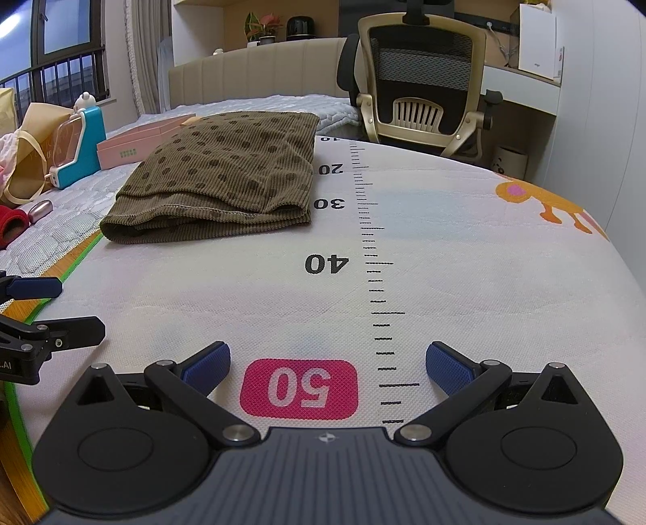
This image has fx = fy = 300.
Point to a white desk. (521, 81)
Estimate how far from the lens the brown dotted garment near (226, 177) is. (in millimetres) 262 mm
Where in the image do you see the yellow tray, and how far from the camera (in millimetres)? yellow tray not visible
